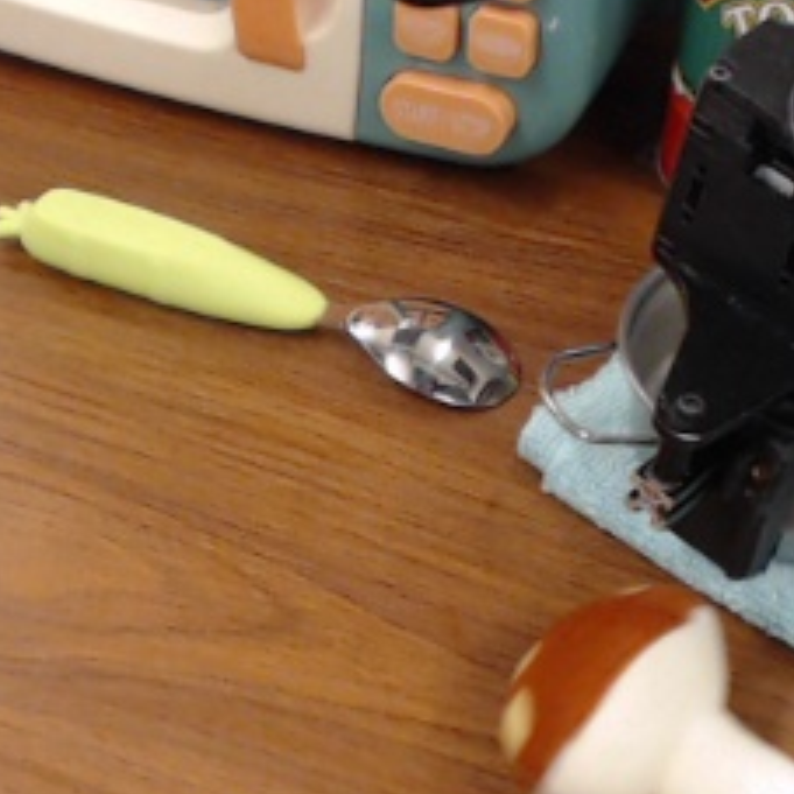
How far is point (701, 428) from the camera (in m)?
0.40
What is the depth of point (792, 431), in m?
0.42
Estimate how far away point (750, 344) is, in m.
0.42
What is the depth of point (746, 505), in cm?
43.2
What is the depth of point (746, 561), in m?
0.45
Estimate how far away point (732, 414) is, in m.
0.40
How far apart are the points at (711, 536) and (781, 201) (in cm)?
8.4
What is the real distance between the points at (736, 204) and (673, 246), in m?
0.02
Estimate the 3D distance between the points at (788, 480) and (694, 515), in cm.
3.1
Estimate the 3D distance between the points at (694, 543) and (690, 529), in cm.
0.4
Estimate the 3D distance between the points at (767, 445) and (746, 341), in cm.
2.1
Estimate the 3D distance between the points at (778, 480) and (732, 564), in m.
0.03
